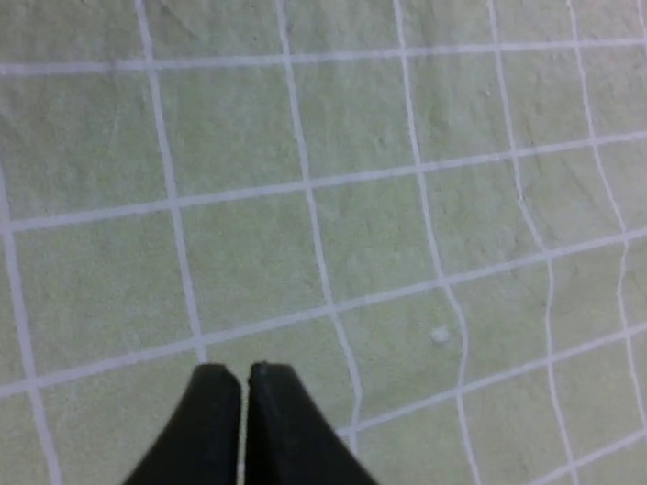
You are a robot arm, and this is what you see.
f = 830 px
Question: Judging from the image, how far is the surface at column 247, row 177 from the surface at column 140, row 63?
Answer: 5 centimetres

Question: Judging from the image, how far is the surface at column 495, row 284 from the surface at column 26, row 35?
Answer: 18 centimetres

Question: Judging from the image, how far is the surface at column 246, row 203 from the surface at column 261, row 261?
Answer: 2 centimetres

Question: Tell me how far into the scene the surface at column 140, row 63 sits, measured from the camera.
Answer: 23 centimetres

